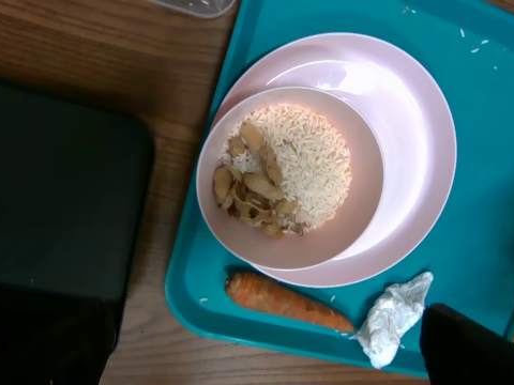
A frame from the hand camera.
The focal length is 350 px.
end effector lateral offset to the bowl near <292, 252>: right 0.7 in
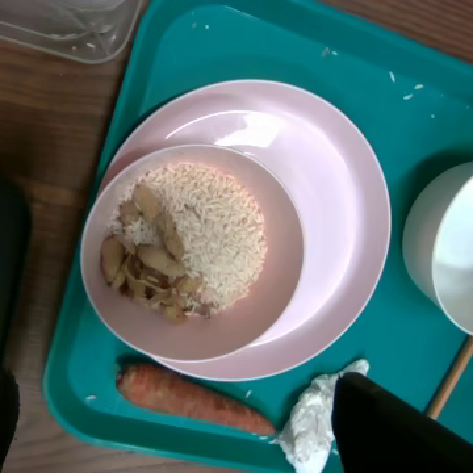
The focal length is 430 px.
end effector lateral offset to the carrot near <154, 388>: left 0.5 in
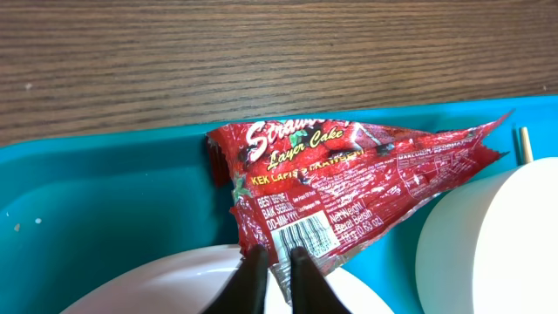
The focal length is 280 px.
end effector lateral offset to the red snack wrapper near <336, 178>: right 1.0 in
